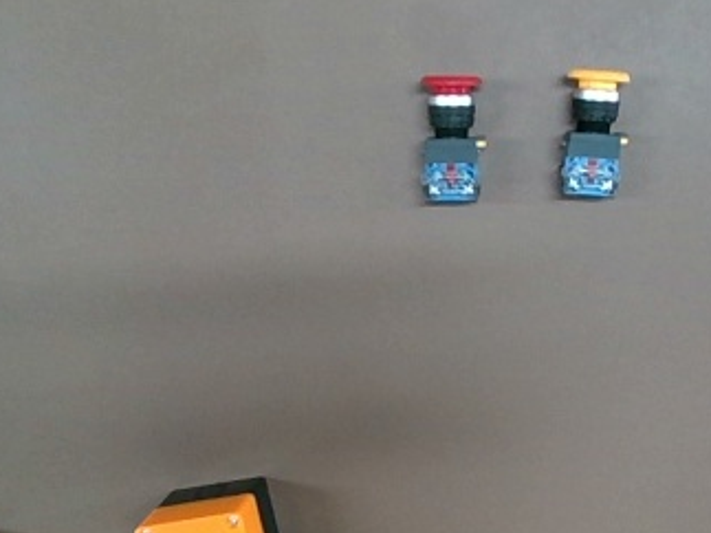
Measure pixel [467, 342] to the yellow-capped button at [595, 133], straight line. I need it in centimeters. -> Approximately 16.1cm.
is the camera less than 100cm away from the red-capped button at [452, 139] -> Yep.
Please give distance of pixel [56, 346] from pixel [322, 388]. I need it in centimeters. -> Approximately 18.6cm.
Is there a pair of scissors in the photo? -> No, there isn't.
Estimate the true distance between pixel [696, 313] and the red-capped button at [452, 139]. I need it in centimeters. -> Approximately 19.9cm.
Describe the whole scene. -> Two push-button switches, one with a red cap and one with a yellow-orange cap, lie side by side on a plain grey-brown surface. Both have dark necks and blue lower sections. Part of an orange and black object shows at the bottom edge, toward the left.
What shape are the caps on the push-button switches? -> They are wide and flattened, like mushroom heads.
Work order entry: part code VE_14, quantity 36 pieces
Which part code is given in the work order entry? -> VE_14
